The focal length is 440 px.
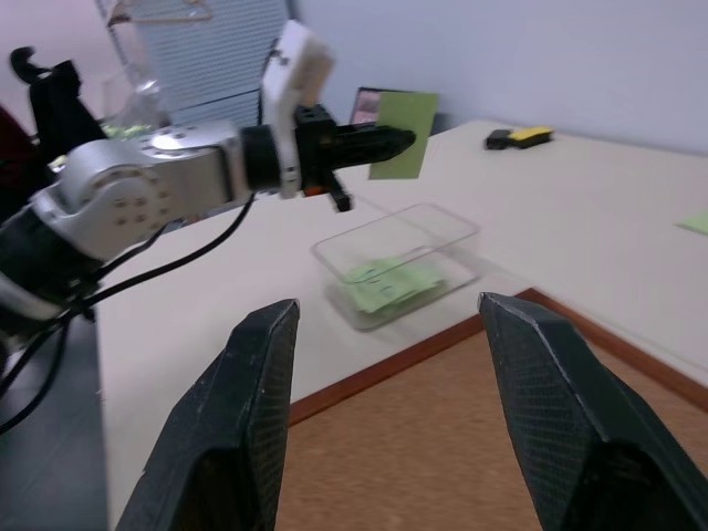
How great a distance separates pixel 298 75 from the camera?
0.920 ft

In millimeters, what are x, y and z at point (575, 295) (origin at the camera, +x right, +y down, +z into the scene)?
(203, 26, 385)

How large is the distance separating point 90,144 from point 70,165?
1.9 cm

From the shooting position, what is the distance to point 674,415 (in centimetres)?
26.0

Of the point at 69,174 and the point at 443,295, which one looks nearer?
the point at 69,174

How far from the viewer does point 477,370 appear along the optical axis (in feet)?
1.035

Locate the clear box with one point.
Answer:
[398,260]

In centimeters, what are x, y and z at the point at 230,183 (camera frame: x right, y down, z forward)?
(-8.2, -5.9, 30.3)

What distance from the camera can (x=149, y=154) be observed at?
10.79 inches

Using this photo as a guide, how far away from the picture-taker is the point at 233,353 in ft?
0.237

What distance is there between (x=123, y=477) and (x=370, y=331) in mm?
215

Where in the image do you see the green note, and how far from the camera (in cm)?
(405, 163), 36.0 cm

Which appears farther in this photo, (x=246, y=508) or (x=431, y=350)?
(x=431, y=350)

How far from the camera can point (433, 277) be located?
440 millimetres

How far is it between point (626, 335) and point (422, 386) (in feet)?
0.555

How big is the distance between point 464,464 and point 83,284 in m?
0.266

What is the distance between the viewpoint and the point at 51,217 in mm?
258

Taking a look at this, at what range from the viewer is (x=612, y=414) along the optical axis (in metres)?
0.060
